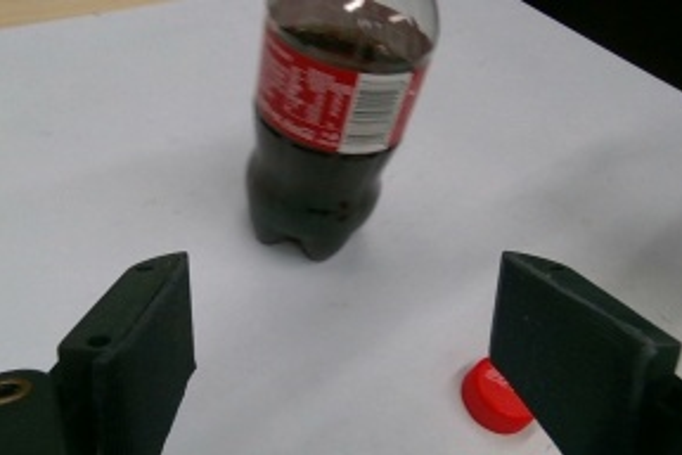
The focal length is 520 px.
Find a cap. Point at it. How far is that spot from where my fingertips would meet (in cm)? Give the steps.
Where the fingertips would meet: at (356, 293), depth ≈ 11.2 cm
Cap: at (493, 394), depth ≈ 20.0 cm
Forward = object depth − fingertip depth = 20.0 − 11.2 = 8.8 cm
Right of the fingertips ≈ 6.2 cm
Down from the fingertips ≈ 4.1 cm
Total distance = √(forward² + right² + down²) = √(8.8² + 6.2² + 4.1²) = 11.5 cm
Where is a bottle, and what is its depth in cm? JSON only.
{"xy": [337, 131], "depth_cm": 18.2}
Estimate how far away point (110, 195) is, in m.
0.244
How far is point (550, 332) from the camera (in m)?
0.090
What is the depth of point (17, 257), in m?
0.213
